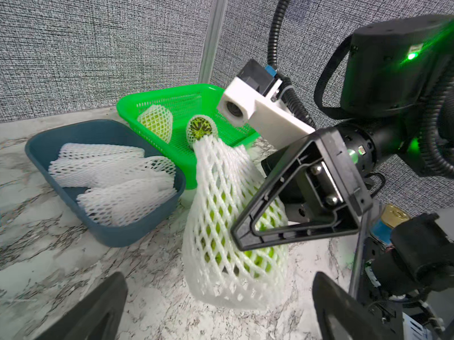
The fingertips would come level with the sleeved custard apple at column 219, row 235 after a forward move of 0.03m.
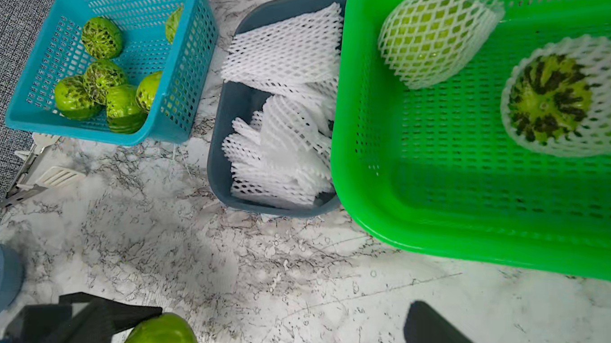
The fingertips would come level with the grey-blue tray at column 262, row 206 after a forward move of 0.21m.
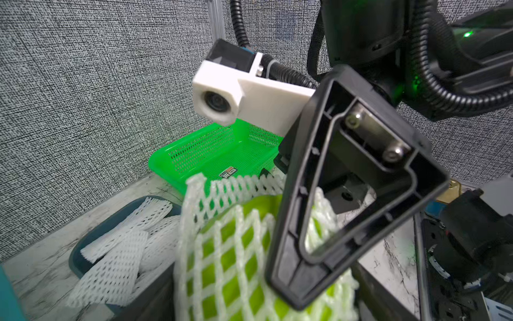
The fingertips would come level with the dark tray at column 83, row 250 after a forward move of 0.13m.
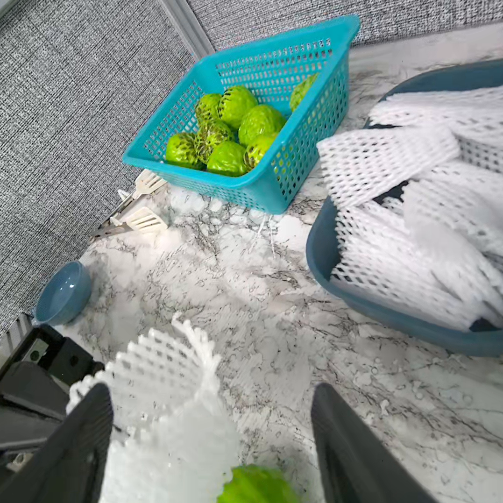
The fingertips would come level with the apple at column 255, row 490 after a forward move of 0.06m.
